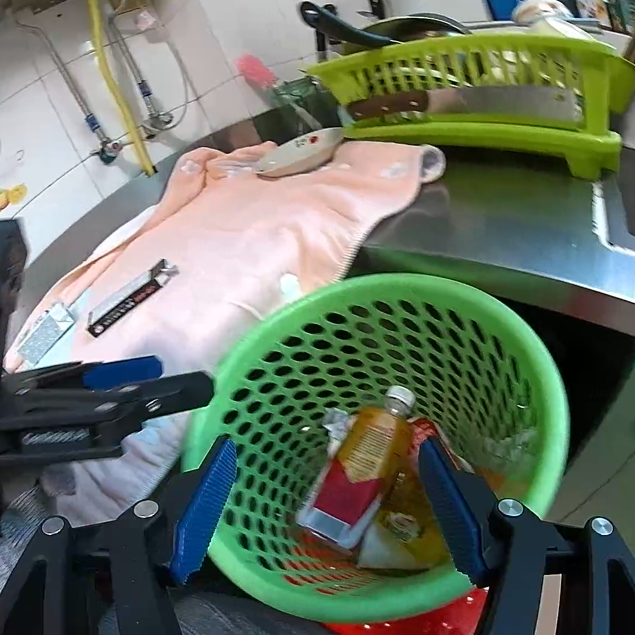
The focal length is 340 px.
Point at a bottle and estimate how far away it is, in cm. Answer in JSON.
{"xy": [339, 509], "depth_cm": 28.0}
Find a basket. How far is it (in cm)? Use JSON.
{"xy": [478, 371], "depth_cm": 28.3}
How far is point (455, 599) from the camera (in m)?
0.127
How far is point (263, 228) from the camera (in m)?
0.376
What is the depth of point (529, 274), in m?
0.216
